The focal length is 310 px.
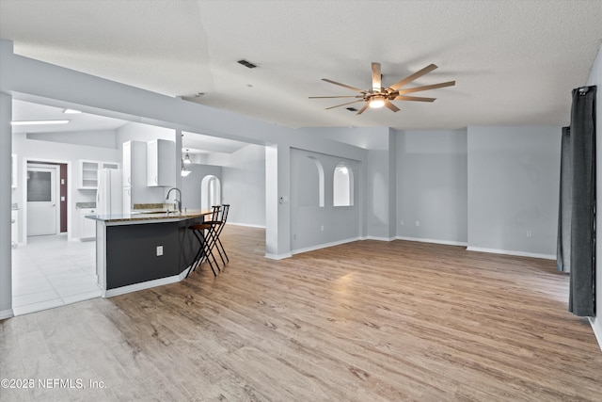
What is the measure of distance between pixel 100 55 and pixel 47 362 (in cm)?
299

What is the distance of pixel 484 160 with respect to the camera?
6.30 m

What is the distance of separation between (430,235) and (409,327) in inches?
209

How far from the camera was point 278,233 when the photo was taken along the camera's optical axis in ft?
17.8

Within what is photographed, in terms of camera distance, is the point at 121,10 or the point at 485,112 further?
the point at 485,112

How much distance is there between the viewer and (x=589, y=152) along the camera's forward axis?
2711 millimetres

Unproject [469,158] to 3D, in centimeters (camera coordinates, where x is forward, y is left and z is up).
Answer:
(646, -355, 89)

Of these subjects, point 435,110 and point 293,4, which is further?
point 435,110

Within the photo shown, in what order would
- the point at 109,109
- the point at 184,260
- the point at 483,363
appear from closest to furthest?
the point at 483,363 < the point at 109,109 < the point at 184,260

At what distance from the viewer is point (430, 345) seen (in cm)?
235

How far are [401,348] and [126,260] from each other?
3093mm

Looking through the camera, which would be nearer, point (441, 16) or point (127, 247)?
point (441, 16)

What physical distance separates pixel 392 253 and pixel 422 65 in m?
3.66

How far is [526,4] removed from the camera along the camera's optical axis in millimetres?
2186

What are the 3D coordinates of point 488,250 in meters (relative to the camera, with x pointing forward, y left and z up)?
(6.28, -3.84, -1.02)

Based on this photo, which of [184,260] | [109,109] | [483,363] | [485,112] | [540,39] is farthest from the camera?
[485,112]

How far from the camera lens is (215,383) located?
6.13 ft

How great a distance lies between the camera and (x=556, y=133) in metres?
5.71

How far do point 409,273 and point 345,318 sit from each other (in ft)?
6.72

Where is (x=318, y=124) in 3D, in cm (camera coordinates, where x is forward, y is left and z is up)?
(781, -44, 194)

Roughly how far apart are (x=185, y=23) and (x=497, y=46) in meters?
2.82

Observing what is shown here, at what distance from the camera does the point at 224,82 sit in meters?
4.41

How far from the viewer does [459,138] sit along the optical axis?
708 centimetres
